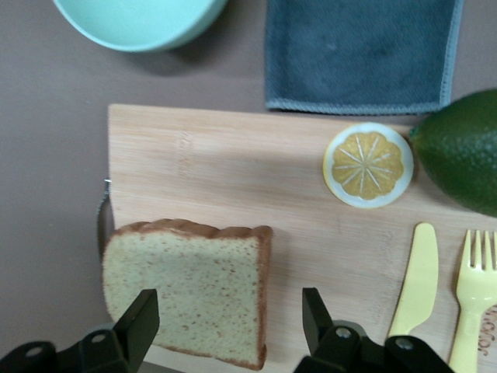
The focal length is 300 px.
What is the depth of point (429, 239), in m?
0.20
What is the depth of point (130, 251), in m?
0.24
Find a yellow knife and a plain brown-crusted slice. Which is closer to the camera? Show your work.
Yellow knife: pixel (415, 280), depth ≈ 21.2 cm
Plain brown-crusted slice: pixel (189, 291), depth ≈ 24.0 cm
Comparison: 21.2 < 24.0
Closer: yellow knife
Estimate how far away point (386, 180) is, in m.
0.20
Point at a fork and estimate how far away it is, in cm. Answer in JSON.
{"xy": [473, 287], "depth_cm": 19.9}
